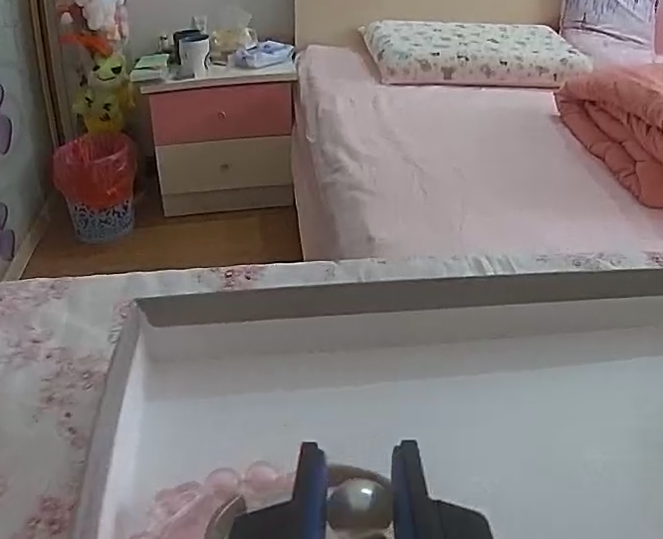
How far off is the grey tray at <440, 305> from whoever took this picture, in cm? Number only.
26.0
I need to know which is nearer the camera, the silver bead pendant at <357, 507> or the nightstand at <223, 131>.
silver bead pendant
The pink bed at <559, 151> is less than 73 cm from camera, true? Yes or no?
No.
Please tell me whether the surface at <647, 152> or the surface at <140, 427> is farther from the camera.
surface at <647, 152>
which is nearer, the surface at <188, 408> or the surface at <501, 23>
surface at <188, 408>
Need depth of the surface at <662, 202> from the camera. I need it in cm. Number only.
107.2
Report the depth value at the surface at <402, 6>. I need it in cm. Number only.
193.0
